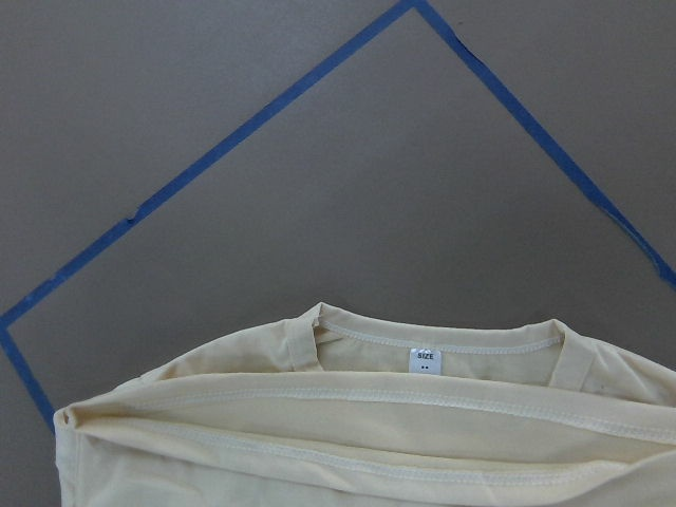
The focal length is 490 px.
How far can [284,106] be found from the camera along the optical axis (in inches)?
14.08

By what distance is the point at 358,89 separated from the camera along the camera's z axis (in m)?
0.35

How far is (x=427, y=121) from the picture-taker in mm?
343

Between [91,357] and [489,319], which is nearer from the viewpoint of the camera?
[489,319]

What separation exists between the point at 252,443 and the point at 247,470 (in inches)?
0.65

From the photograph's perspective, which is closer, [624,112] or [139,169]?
[624,112]

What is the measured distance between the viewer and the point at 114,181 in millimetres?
365

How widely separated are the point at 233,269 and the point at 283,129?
0.11m

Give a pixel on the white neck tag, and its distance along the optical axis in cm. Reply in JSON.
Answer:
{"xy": [424, 361], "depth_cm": 32.0}

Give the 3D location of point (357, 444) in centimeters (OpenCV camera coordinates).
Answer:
(1.2, 12.6, 31.9)

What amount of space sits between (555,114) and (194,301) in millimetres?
281

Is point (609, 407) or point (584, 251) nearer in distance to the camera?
point (609, 407)

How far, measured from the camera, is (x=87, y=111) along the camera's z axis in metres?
0.38

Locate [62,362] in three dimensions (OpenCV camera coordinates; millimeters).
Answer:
(-198, 79, 349)

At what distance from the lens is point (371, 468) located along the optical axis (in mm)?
311

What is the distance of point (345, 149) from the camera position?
1.139ft

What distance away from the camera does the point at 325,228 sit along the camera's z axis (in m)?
0.34

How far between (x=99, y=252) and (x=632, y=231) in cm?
36.8

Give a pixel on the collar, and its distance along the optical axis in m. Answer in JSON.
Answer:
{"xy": [444, 340], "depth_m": 0.319}
